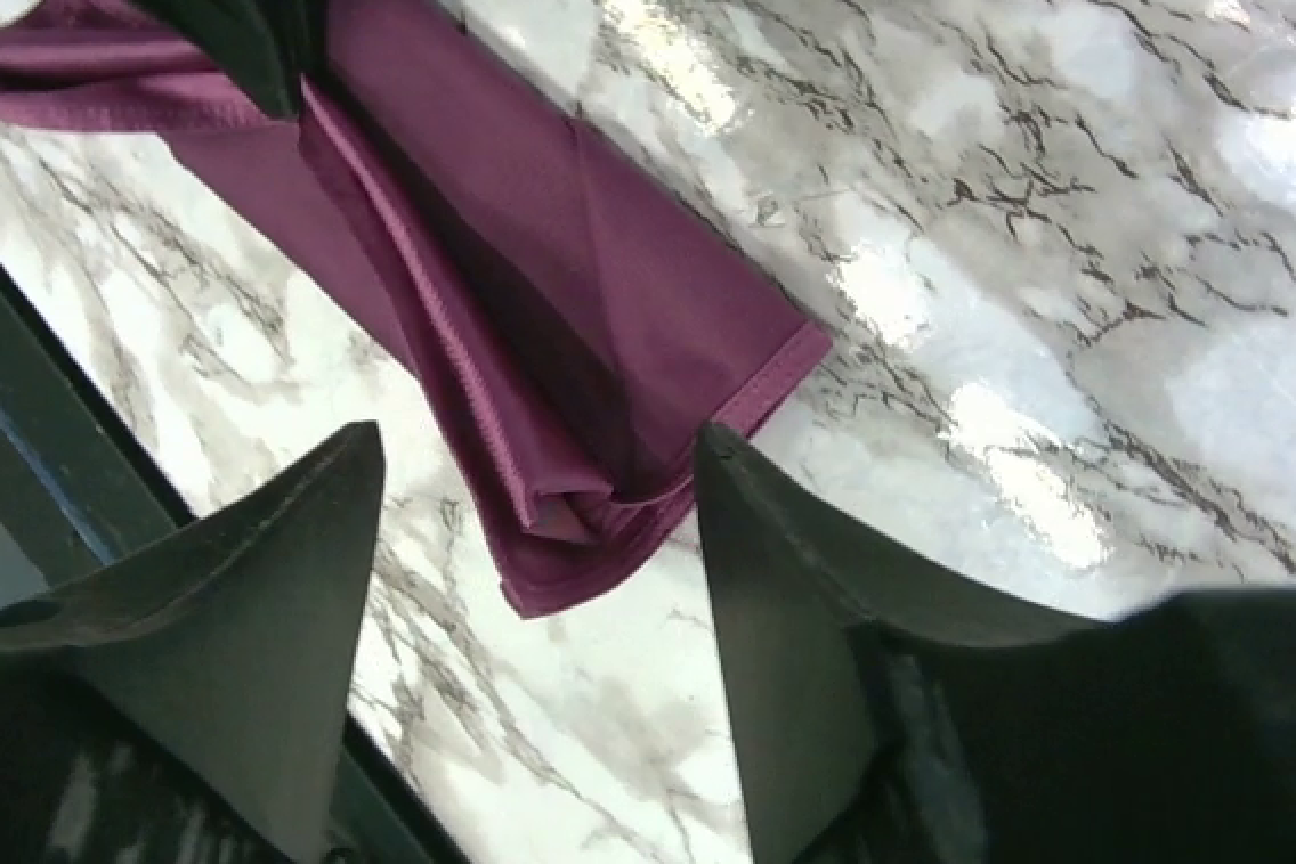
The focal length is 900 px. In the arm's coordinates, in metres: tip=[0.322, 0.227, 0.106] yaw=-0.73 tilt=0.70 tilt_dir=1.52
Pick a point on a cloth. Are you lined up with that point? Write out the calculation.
Cloth: at (573, 320)
Spot straight below the gripper: (698, 305)
Offset right in the image ≈ -0.035 m
Offset up in the image ≈ -0.010 m
Image right, in the arm's axes = (cos(yaw), sin(yaw)) = (cos(-0.73), sin(-0.73)) = (0.745, -0.667)
Image up, in the arm's axes = (-sin(yaw), cos(yaw)) = (0.667, 0.745)
Move = offset right × image right + offset up × image up = -0.035 × (0.745, -0.667) + (-0.010) × (0.667, 0.745) = (-0.033, 0.016) m
New position = tip + move = (0.322, 0.227) + (-0.033, 0.016) = (0.289, 0.243) m
Distance to move = √((-0.033)² + 0.016²) = 0.037 m
Lined up (within 0.02 m)? 0.037 ≥ 0.02, so no
